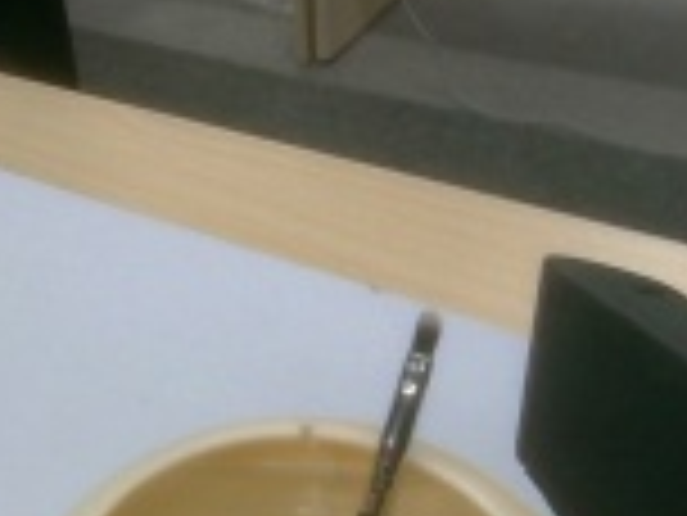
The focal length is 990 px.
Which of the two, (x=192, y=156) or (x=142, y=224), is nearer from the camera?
(x=142, y=224)

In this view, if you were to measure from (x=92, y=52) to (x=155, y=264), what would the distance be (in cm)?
162.7

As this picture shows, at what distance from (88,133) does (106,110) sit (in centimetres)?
2.4

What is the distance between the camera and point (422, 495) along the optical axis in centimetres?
19.0

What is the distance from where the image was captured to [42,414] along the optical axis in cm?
32.2

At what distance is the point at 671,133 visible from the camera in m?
1.612

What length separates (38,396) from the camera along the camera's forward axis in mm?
328

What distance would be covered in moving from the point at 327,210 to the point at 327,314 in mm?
89

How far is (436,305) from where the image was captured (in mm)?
388

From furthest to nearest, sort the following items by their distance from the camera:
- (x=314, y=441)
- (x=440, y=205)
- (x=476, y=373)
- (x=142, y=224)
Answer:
(x=440, y=205) > (x=142, y=224) > (x=476, y=373) > (x=314, y=441)

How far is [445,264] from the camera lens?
0.409 meters

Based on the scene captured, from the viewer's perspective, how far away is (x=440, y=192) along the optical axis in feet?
1.474

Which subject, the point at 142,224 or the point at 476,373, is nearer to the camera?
the point at 476,373

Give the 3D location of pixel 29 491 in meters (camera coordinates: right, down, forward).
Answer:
(-0.098, 0.074, 0.297)

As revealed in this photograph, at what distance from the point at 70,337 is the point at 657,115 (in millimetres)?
1447

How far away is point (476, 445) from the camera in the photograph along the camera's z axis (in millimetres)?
314

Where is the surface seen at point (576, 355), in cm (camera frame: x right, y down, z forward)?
(2.2, 0.9, 10.2)

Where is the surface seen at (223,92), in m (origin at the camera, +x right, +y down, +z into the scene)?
(-0.217, -0.296, 1.756)

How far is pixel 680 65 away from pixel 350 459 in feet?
5.561

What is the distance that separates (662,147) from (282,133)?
0.568 metres

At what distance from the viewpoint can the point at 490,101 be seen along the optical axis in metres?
1.691

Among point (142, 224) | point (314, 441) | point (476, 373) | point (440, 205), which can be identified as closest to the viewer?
point (314, 441)

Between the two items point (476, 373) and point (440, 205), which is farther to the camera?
point (440, 205)
